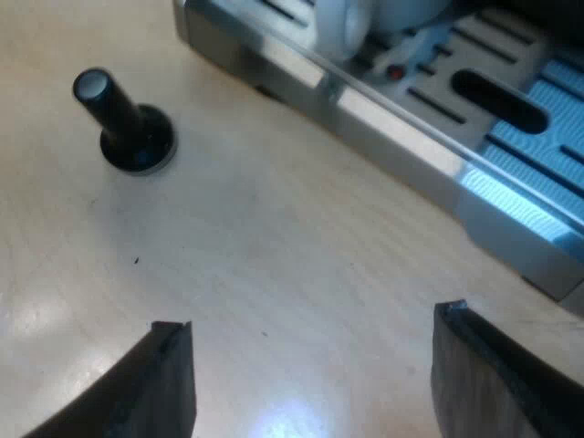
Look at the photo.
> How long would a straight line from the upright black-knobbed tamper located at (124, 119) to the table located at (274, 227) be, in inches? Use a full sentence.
The upright black-knobbed tamper located at (124, 119) and the table located at (274, 227) are 4.4 inches apart.
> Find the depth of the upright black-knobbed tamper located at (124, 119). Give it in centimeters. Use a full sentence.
From the lens, the upright black-knobbed tamper located at (124, 119) is about 34.0 centimeters away.
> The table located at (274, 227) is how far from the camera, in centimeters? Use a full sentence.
The table located at (274, 227) is at a depth of 34.6 centimeters.
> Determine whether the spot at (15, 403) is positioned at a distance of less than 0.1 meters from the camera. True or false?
False.
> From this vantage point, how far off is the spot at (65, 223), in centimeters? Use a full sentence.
Along the camera's viewing axis, the spot at (65, 223) is 36.5 centimeters out.
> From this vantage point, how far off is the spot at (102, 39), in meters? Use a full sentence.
In this image, the depth of the spot at (102, 39) is roughly 0.417 meters.
